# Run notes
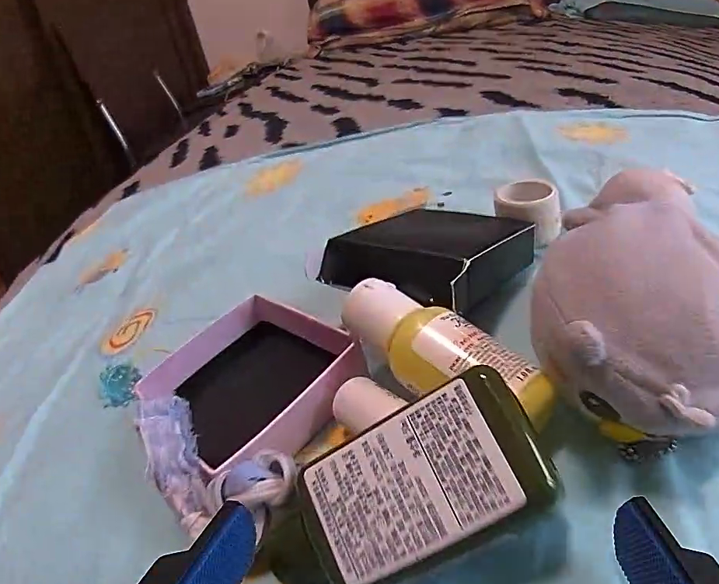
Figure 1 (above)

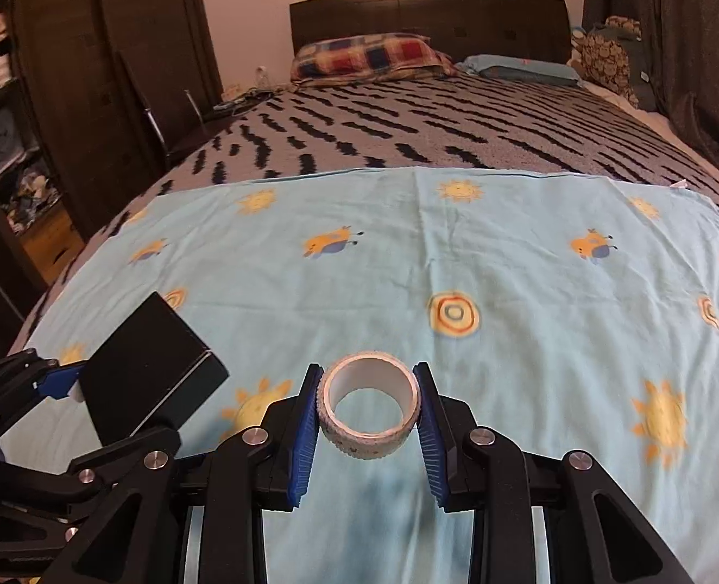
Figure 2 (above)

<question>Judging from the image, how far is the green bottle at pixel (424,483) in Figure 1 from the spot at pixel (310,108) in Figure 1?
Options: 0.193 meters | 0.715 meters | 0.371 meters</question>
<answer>0.715 meters</answer>
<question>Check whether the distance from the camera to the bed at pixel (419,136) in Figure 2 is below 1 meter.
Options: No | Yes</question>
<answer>Yes</answer>
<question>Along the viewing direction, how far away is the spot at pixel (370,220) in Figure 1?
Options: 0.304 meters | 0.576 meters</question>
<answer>0.304 meters</answer>
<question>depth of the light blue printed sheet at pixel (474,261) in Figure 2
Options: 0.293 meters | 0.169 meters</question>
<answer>0.293 meters</answer>
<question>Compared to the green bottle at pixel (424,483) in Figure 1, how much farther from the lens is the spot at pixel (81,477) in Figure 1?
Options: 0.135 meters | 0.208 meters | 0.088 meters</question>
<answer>0.088 meters</answer>
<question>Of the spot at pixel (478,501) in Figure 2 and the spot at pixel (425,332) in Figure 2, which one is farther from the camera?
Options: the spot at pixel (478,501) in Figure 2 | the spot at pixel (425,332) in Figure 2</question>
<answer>the spot at pixel (425,332) in Figure 2</answer>
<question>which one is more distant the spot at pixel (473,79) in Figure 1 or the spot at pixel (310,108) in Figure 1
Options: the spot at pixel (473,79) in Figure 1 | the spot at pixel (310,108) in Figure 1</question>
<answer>the spot at pixel (310,108) in Figure 1</answer>
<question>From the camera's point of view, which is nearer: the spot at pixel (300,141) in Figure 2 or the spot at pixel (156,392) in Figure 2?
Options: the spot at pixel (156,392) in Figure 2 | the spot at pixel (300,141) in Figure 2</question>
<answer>the spot at pixel (156,392) in Figure 2</answer>
